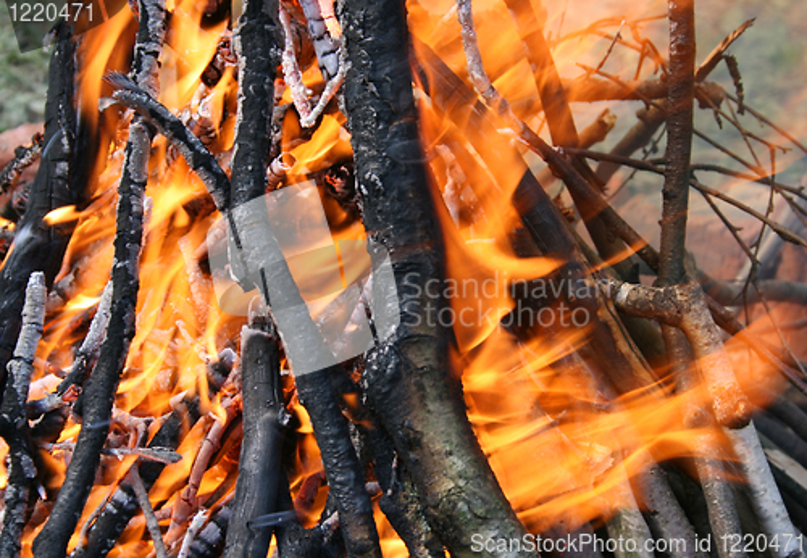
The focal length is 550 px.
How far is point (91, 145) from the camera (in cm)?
49.5
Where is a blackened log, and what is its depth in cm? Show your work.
Pixel: (528, 207)
Endpoints: (418, 42), (638, 387)
Span in the image = √((638 − 418)² + (387 − 42)²) = 409 px
True span ≈ 28.0 cm
Distance = focal length × true span ÷ span in the image = 550 × 28.0 ÷ 409 = 37.7 cm
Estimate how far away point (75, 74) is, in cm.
49.4
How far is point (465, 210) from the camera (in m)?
0.43
